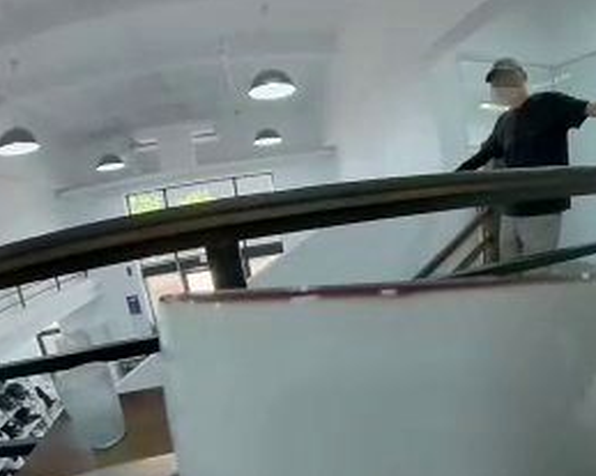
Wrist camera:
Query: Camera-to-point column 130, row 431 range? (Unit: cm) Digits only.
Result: 43.8
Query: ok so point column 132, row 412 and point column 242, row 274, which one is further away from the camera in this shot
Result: point column 242, row 274
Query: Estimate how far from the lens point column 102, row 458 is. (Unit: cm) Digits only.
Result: 38.1
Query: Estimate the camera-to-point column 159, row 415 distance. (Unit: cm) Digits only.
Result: 46.8
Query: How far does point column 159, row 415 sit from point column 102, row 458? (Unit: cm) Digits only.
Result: 10.3
